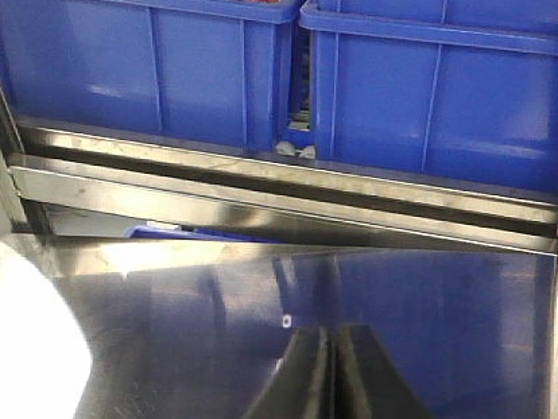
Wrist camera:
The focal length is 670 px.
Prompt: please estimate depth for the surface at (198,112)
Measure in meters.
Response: 0.746 meters

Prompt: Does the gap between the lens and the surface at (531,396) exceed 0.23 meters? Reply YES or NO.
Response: YES

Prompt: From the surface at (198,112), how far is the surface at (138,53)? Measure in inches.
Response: 3.4 inches

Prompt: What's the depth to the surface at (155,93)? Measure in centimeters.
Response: 74.8 centimeters

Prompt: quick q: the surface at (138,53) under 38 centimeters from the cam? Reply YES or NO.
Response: NO

